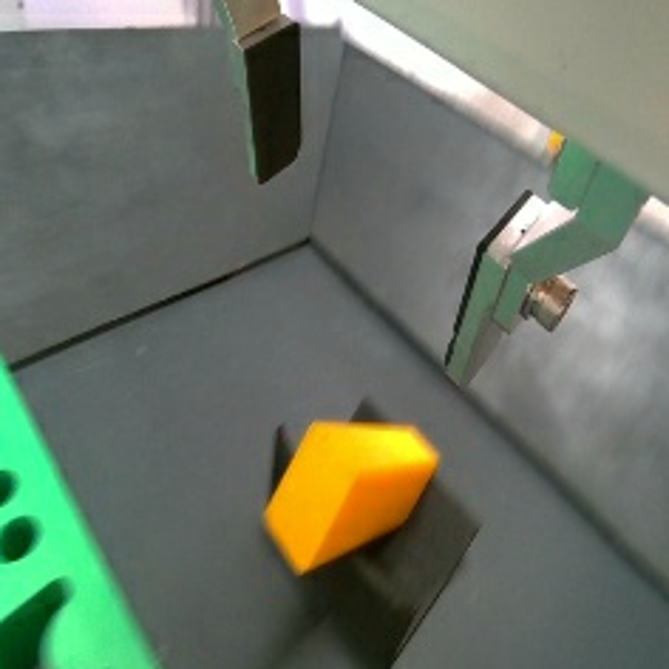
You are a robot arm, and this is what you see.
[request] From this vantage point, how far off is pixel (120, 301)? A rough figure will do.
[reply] 42 centimetres
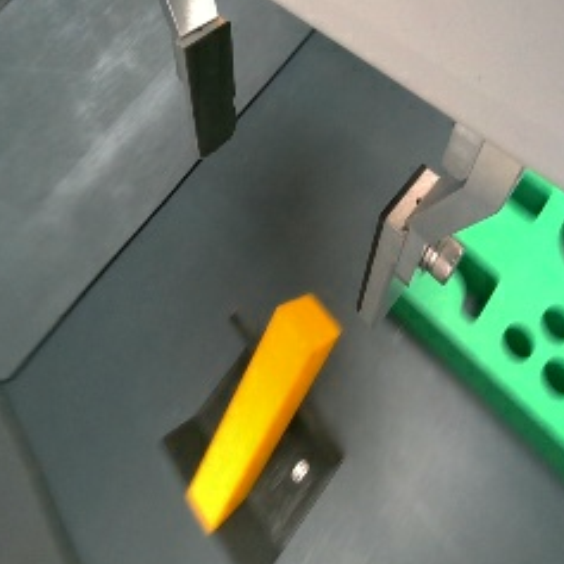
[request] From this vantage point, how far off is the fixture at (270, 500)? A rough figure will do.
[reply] 32 centimetres
